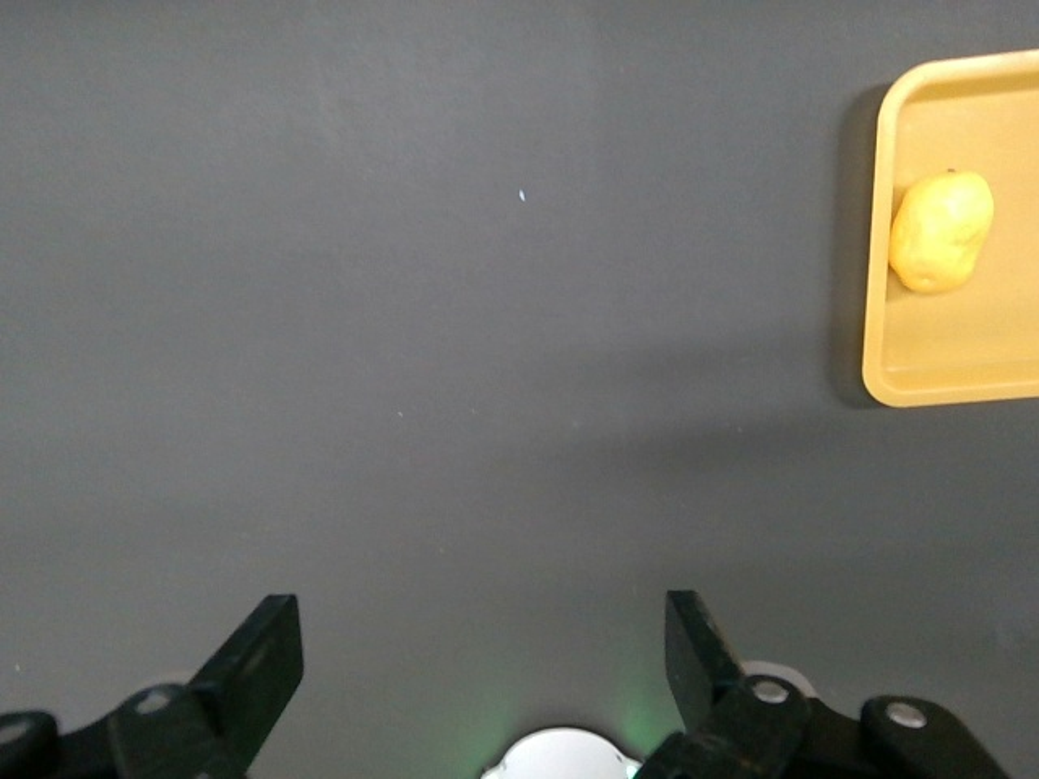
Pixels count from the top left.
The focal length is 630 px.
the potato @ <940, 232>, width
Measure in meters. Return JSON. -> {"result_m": 0.066}
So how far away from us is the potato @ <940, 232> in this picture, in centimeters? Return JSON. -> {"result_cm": 46.3}
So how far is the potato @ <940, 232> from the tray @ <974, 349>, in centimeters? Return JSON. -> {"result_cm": 13.1}
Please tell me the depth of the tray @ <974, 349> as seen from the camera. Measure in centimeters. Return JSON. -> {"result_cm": 53.3}
